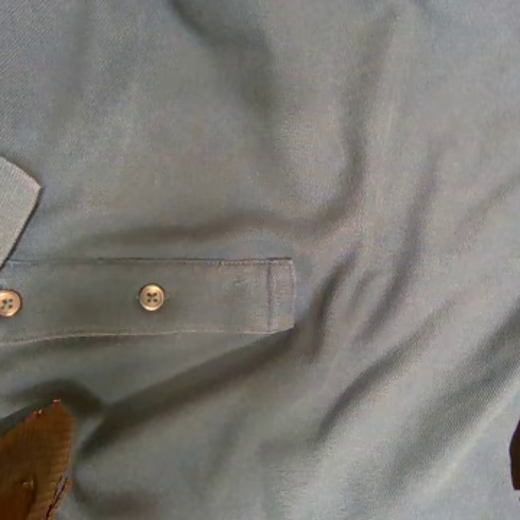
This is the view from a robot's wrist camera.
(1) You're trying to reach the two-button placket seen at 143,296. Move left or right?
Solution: Horizontally, the two-button placket seen at 143,296 is offset from the gripper to the left.
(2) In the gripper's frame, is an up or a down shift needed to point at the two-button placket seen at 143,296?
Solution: In gripper coordinates, the vertical direction toward the two-button placket seen at 143,296 is down.
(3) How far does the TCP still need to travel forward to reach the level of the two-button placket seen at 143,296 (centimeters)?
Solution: For the fingertips to be even with the two-button placket seen at 143,296, the arm must advance 12.0 centimeters.
